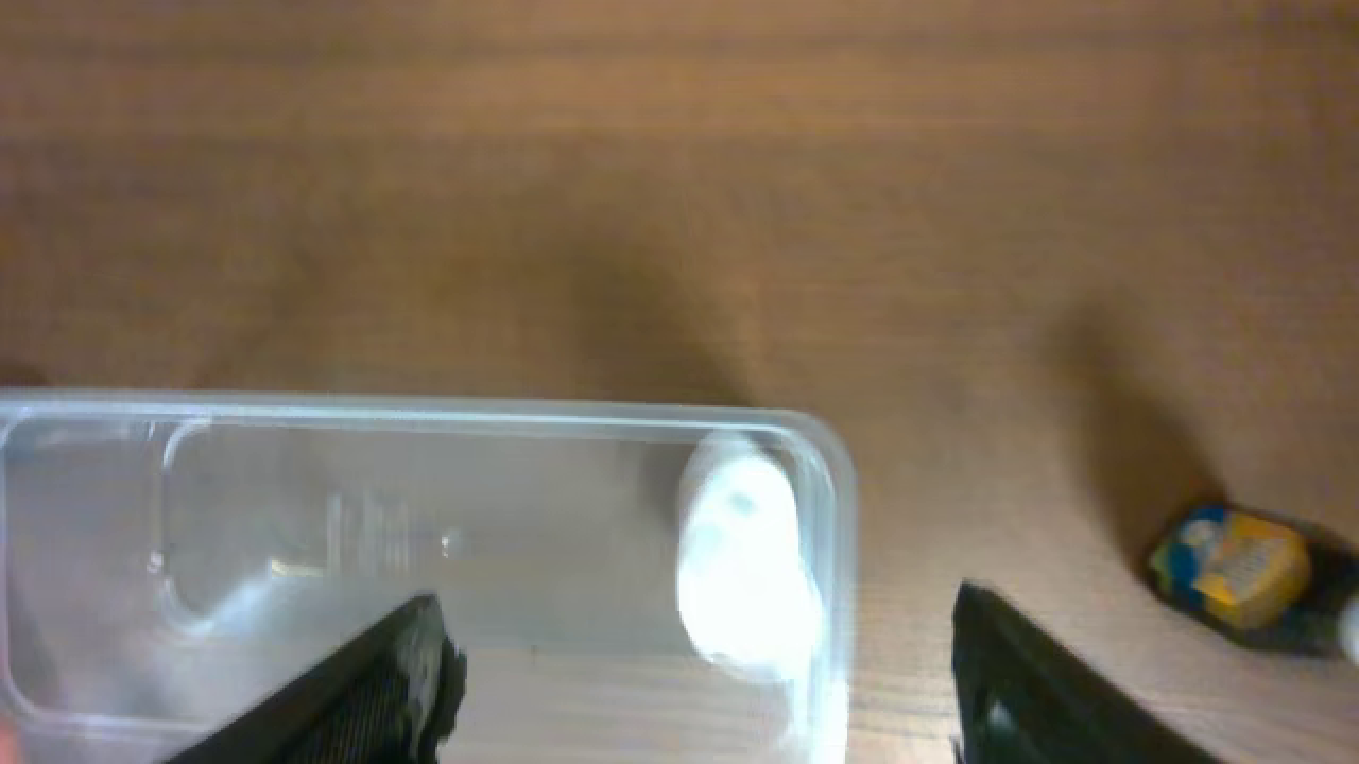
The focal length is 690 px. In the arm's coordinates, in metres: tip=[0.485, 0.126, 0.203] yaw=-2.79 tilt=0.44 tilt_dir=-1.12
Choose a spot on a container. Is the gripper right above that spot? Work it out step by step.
Container: at (228, 523)
Going straight down, the gripper lands at: (699, 460)
Error right in the picture ≈ -0.225 m
Error up in the picture ≈ -0.033 m
Picture right, in the arm's axes = (cos(yaw), sin(yaw)) = (cos(-2.79), sin(-2.79)) = (-0.939, -0.344)
Picture up, in the arm's axes = (-sin(yaw), cos(yaw)) = (0.344, -0.939)
Move = error right · picture right + error up · picture up = -0.225 · (-0.939, -0.344) + (-0.033) · (0.344, -0.939) = (0.200, 0.108) m
Target = tip + move = (0.485, 0.126) + (0.200, 0.108) = (0.685, 0.234) m
Length of the move = √(0.200² + 0.108²) = 0.227 m
Lined up (within 0.02 m)? 0.227 ≥ 0.02, so no
